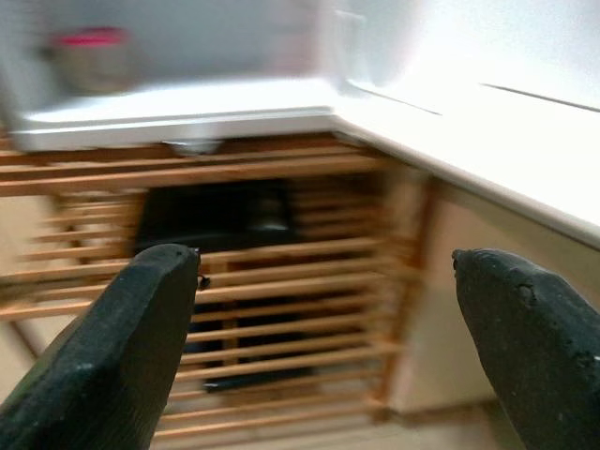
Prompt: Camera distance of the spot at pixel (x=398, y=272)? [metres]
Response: 0.527 m

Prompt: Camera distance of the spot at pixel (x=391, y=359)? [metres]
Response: 0.681 m

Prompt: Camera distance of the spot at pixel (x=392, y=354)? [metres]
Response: 0.667 m

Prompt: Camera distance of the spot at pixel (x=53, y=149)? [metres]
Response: 0.348 m

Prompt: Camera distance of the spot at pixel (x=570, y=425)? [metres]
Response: 0.062 m

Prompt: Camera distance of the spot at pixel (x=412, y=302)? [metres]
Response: 0.533 m

